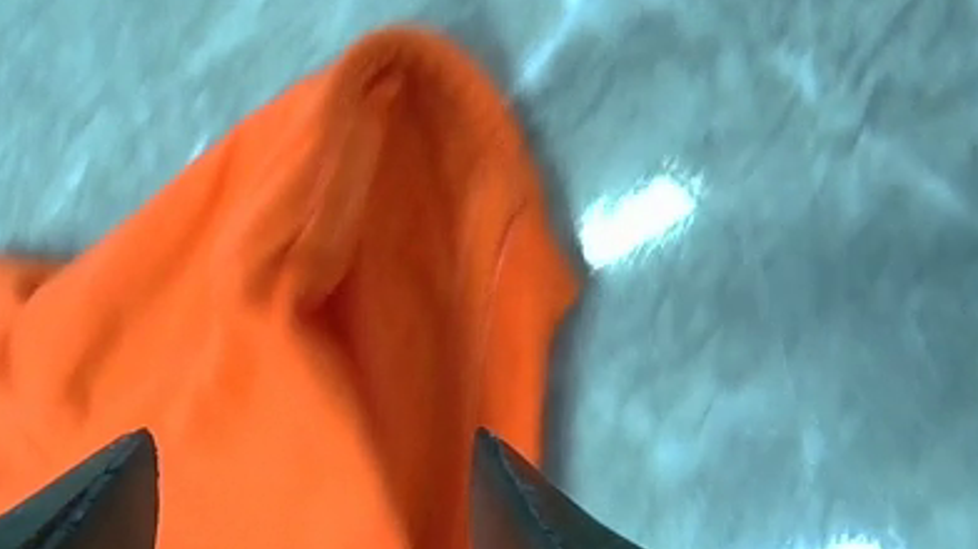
> How far is it from the fingertips to the orange cloth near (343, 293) in cm? Leave out the unit.
6.2
